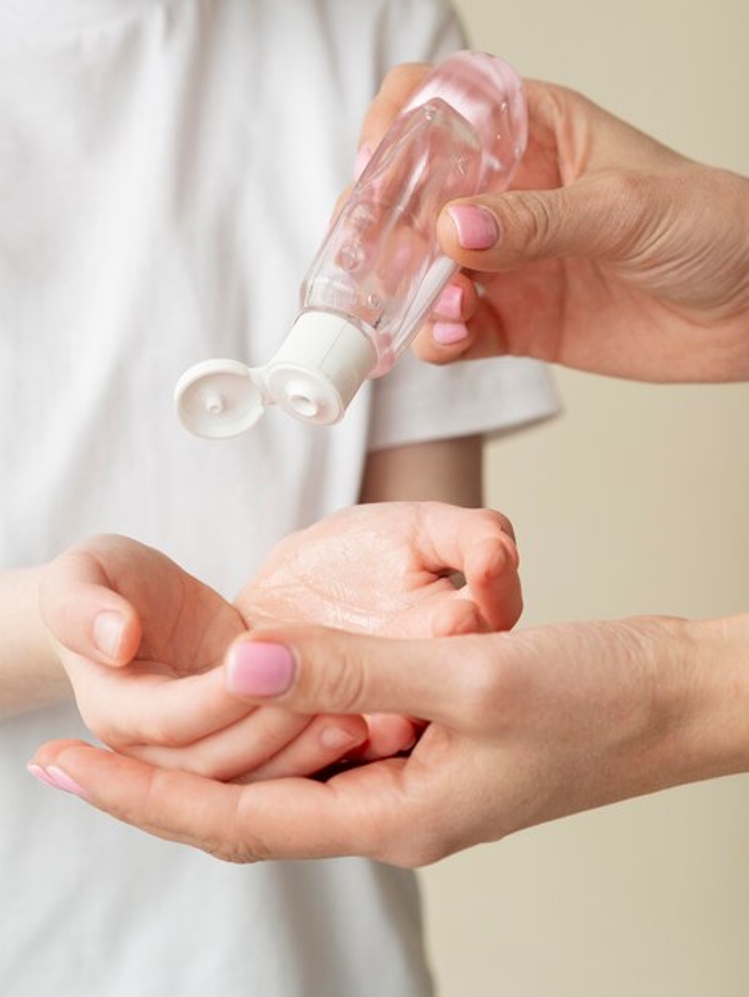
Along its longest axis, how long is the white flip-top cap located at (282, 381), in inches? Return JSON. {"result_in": 1.9}
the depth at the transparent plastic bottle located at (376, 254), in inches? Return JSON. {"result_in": 24.3}
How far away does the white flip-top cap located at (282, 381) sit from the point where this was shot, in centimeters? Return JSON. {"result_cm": 58.1}
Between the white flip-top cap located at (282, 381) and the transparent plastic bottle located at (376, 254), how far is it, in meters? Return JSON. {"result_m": 0.054}
